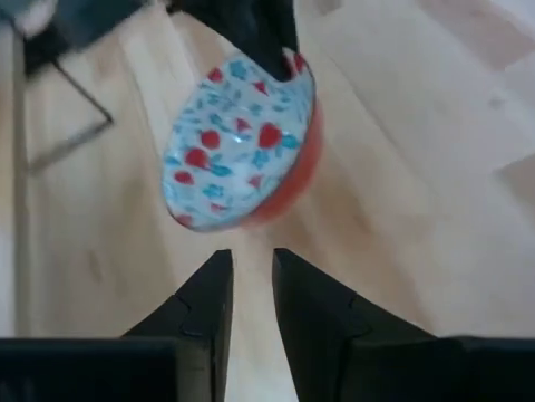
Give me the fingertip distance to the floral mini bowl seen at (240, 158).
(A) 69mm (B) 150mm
B
